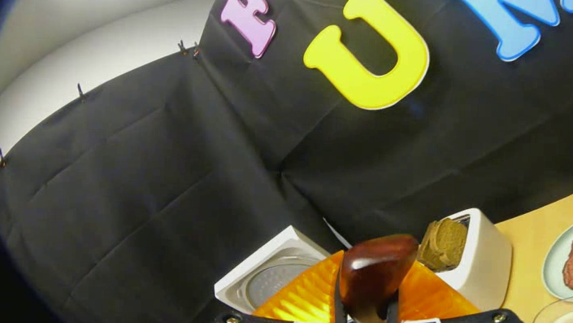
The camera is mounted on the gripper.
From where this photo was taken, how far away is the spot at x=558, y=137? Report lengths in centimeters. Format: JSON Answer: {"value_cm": 32.4}
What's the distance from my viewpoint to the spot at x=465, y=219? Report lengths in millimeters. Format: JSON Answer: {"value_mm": 403}
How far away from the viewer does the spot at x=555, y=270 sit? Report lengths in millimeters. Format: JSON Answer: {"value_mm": 234}
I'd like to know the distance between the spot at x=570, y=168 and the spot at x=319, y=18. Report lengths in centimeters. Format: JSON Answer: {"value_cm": 78.1}
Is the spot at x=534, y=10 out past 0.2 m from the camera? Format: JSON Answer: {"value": true}
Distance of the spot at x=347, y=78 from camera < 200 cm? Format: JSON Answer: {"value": true}
